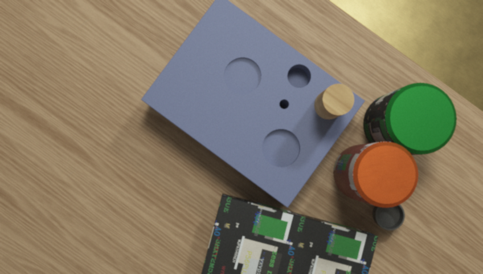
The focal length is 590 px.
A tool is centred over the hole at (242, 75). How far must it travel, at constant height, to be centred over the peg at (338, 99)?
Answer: 10.0 centimetres
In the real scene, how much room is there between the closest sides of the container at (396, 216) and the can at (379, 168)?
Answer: 0.8 centimetres
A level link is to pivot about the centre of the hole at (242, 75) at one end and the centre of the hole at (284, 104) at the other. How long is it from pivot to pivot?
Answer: 5.5 centimetres
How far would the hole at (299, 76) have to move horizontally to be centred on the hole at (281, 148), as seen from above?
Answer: 8.2 centimetres
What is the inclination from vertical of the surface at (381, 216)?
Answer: 90°
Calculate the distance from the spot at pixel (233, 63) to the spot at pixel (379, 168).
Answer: 19.6 centimetres
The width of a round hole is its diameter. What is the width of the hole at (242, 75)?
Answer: 4.1 centimetres
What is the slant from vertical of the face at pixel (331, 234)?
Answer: 90°
